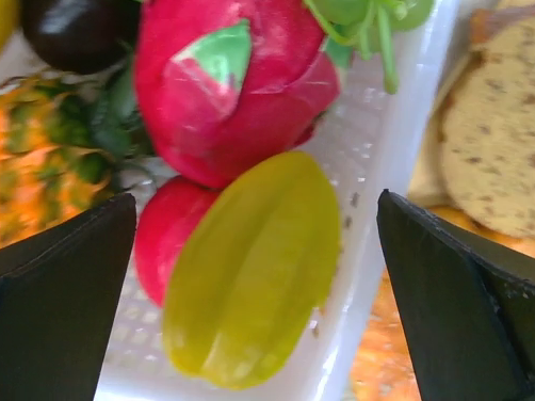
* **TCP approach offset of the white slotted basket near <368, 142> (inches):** 1.0
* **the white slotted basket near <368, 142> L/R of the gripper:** right
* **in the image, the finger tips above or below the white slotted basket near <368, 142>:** below
